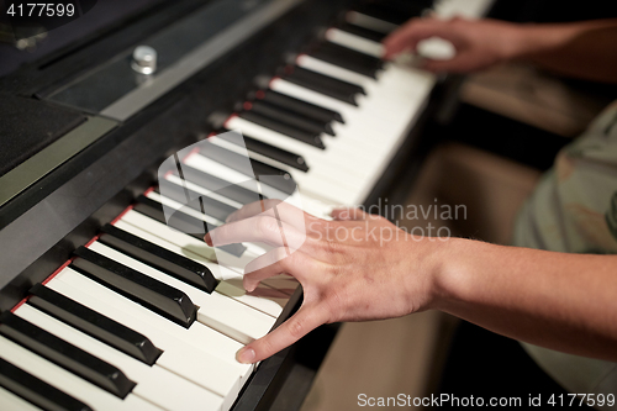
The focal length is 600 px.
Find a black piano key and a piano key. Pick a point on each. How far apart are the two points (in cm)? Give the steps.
Black piano key: pixel (94, 323), depth ≈ 35.5 cm
Piano key: pixel (170, 337), depth ≈ 36.5 cm
Gap in the image plane ≈ 4.4 cm
Depth gap = 36.5 - 35.5 = 1.0 cm
Total distance = sqrt(gap in the image plane^2 + depth gap^2) = sqrt(4.4^2 + 1.0^2) = 4.5 cm
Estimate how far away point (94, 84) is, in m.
0.447
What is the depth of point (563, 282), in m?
0.340
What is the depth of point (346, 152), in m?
0.518
